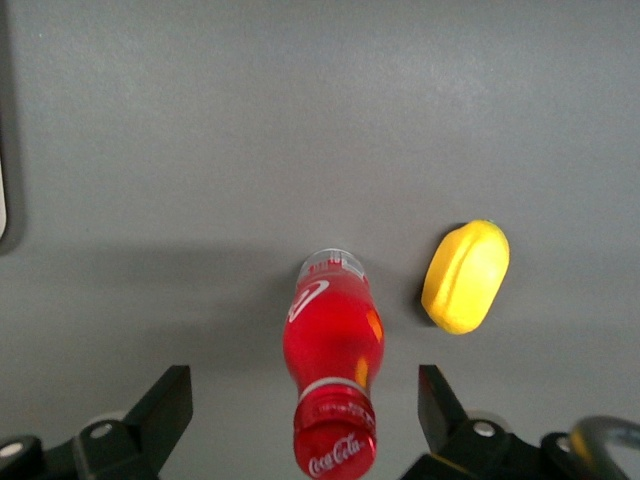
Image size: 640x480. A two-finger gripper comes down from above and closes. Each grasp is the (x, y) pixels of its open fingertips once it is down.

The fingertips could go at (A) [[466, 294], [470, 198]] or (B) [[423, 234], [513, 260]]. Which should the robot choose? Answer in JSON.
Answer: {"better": "B", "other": "finger_hits_object"}

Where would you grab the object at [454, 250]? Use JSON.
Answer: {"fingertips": [[411, 258], [504, 284]]}

